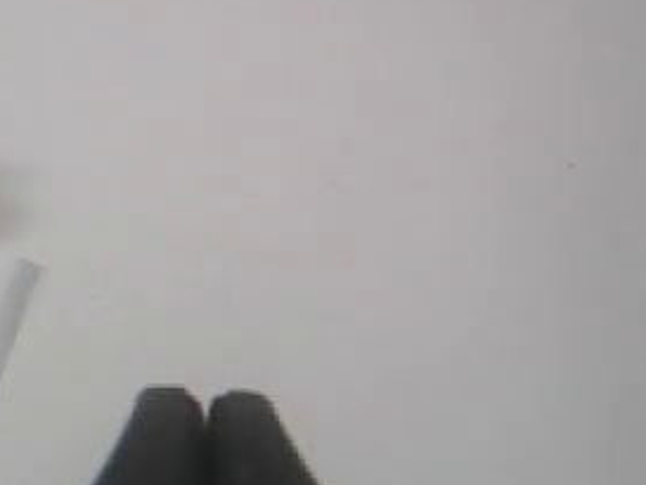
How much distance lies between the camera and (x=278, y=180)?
0.41m

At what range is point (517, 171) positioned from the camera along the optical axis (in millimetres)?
422

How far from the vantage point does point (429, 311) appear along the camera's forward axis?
1.197 ft

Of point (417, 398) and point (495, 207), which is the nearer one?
point (417, 398)

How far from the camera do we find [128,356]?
341 mm

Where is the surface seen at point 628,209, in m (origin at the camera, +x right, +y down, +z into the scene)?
(0.102, -0.012, 0.409)

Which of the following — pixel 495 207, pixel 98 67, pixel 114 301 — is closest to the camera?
pixel 114 301

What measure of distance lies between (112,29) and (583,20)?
0.655ft

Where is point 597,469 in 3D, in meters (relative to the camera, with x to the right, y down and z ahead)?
(0.072, 0.059, 0.324)

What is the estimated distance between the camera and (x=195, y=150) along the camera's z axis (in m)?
0.42

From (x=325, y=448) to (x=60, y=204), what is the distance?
132 millimetres

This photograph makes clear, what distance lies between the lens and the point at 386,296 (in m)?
0.37

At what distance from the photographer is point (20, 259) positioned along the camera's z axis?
36.8 centimetres

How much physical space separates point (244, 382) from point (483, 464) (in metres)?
0.22

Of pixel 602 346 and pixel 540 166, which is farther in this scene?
pixel 540 166

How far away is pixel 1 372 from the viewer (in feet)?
1.09

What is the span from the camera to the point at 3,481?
12.00 inches

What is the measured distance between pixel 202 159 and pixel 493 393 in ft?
0.45

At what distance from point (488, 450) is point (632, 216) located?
4.68 inches

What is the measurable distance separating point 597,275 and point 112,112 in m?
0.18

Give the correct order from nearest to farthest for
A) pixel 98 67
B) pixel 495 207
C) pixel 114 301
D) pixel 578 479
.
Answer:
pixel 578 479, pixel 114 301, pixel 495 207, pixel 98 67

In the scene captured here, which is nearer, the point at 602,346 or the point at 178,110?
the point at 602,346

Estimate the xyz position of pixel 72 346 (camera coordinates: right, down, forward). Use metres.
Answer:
(-0.074, 0.031, 0.343)
